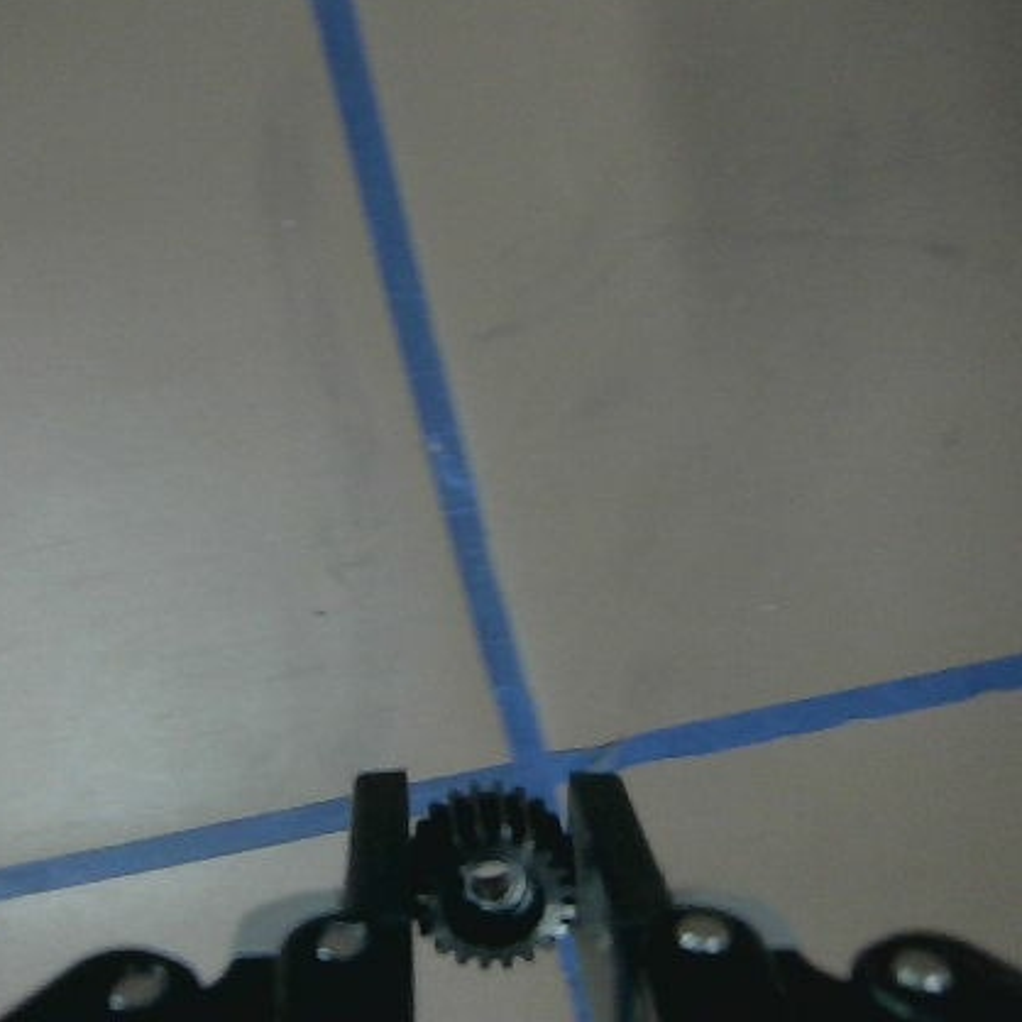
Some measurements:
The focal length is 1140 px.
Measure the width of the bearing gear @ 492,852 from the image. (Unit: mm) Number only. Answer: 18
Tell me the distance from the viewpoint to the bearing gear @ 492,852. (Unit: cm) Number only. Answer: 14.2
